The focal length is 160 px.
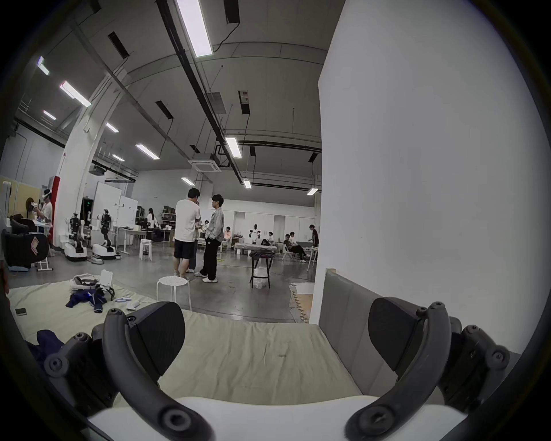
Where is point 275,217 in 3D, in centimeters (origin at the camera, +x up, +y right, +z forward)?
(21.9, 0.4, 909.9)

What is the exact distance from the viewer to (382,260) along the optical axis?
0.54 m

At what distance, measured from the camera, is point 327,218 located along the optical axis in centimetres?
130.6

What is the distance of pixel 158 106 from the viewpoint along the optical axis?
4157 mm

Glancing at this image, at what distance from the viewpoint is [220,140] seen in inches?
172.10

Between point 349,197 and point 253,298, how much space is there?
2252mm

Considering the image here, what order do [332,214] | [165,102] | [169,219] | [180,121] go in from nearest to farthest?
[332,214] → [165,102] → [180,121] → [169,219]

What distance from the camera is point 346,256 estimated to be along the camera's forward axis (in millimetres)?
886

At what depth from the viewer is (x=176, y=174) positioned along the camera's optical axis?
8967 millimetres

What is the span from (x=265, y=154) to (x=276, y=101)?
3.92 metres

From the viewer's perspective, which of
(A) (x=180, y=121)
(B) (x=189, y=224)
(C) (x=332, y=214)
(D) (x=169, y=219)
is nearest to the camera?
(C) (x=332, y=214)

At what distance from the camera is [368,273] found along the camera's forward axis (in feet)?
2.04

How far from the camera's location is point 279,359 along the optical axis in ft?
1.86

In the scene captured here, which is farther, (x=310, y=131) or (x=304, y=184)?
(x=304, y=184)

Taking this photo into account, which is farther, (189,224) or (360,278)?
(189,224)

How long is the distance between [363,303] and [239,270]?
4210 mm

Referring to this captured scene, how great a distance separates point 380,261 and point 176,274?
337.6cm

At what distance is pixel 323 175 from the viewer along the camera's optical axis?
4.803 feet

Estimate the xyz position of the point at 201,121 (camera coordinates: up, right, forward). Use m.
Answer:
(4.132, -3.084, 5.532)

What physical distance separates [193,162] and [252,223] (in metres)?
4.74

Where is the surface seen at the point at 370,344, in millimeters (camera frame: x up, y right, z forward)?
(-430, 330, 400)

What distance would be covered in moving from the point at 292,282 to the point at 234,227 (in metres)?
5.99

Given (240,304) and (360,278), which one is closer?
(360,278)
